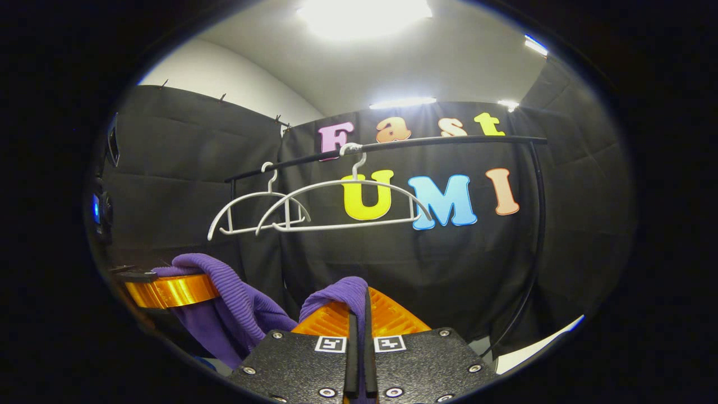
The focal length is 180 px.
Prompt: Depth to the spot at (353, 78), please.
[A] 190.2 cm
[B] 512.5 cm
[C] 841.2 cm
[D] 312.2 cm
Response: A

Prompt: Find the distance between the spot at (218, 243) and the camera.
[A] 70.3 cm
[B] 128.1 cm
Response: A

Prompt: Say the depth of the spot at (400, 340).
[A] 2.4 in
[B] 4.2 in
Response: A

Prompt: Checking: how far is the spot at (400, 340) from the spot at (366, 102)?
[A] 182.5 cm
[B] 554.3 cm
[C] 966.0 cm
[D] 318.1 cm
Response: D

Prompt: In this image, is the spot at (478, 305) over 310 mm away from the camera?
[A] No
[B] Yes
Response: B

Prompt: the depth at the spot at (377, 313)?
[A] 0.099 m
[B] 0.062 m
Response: A

